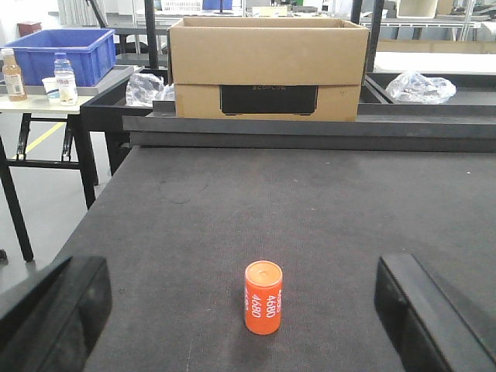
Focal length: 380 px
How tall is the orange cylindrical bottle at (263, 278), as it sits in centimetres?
7.6
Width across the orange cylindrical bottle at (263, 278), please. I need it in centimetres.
4.3
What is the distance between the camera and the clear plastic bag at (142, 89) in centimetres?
144.1
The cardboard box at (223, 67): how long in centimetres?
45.6
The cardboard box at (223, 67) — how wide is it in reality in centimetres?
27.3
